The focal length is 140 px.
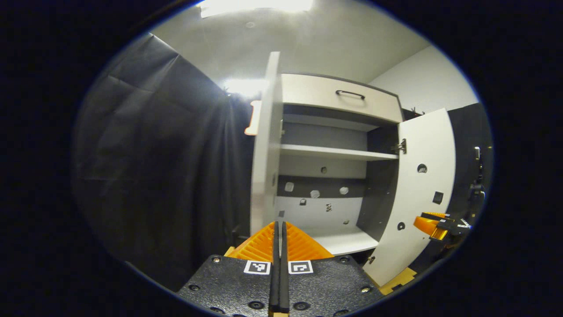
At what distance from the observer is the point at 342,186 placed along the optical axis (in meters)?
0.579

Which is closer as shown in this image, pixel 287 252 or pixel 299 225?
pixel 287 252

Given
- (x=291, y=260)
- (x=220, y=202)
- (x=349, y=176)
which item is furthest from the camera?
(x=220, y=202)

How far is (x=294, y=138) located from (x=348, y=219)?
1.662 ft

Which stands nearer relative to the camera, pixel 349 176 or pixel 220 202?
pixel 349 176

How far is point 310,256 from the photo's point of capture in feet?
0.225

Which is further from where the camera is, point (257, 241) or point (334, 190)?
point (334, 190)

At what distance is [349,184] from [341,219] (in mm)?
198

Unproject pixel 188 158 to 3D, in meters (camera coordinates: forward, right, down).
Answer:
(0.722, -0.565, -0.017)

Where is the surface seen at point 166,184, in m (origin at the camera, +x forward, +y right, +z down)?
(0.597, -0.650, 0.152)

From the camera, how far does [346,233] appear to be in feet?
1.683

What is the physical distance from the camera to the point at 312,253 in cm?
7.2

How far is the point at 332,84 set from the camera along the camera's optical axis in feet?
1.172

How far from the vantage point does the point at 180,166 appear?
26.85 inches

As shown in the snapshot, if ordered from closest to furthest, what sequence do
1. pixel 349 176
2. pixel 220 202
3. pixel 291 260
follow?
pixel 291 260 → pixel 349 176 → pixel 220 202

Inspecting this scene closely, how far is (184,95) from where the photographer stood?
65.2 cm

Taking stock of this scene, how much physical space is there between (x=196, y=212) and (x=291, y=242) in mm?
897

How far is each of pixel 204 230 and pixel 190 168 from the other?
47.5 centimetres

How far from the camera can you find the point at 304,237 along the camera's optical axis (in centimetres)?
9.4

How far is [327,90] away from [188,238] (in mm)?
1145

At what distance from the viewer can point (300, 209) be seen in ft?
1.924

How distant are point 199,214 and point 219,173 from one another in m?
0.339

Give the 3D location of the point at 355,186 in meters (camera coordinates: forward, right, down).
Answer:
(0.577, 0.345, 0.133)
